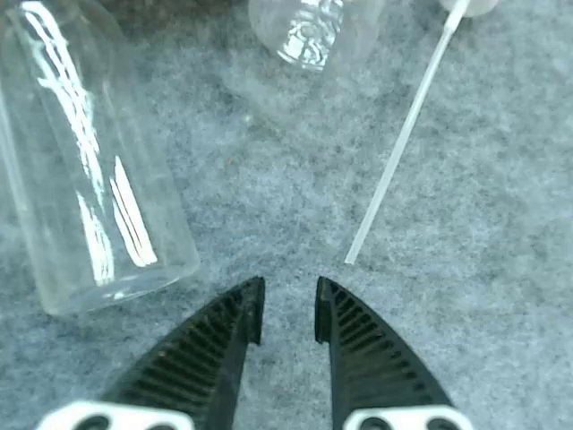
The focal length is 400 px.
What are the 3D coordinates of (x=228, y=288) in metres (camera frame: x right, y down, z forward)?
(-0.023, 0.024, 0.135)

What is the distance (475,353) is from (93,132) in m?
0.15

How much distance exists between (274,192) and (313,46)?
57 millimetres

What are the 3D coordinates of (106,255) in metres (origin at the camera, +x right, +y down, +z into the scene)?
(-0.063, 0.013, 0.134)

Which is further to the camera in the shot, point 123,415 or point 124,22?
point 124,22

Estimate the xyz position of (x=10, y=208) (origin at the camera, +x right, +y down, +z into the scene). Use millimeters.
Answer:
(-96, -2, 135)

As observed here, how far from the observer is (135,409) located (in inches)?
2.92

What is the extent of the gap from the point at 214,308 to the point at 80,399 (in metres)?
0.06

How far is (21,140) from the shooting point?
5.40 inches

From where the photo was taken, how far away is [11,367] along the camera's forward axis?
0.13 m

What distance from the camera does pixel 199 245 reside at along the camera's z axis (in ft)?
0.45

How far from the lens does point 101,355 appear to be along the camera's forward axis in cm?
12.9

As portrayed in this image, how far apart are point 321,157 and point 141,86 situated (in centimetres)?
6.9

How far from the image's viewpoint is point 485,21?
155 mm

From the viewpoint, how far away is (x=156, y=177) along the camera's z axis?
13.9cm

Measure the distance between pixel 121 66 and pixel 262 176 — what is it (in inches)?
2.54

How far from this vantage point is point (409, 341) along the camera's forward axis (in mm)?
137

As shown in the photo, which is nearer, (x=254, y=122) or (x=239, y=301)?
(x=239, y=301)

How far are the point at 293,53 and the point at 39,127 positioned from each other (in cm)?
9.2

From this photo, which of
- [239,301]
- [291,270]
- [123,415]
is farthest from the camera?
[291,270]

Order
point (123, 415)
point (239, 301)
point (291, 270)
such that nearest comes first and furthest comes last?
point (123, 415) < point (239, 301) < point (291, 270)

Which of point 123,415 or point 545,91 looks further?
point 545,91

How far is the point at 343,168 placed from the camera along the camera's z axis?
0.469 feet
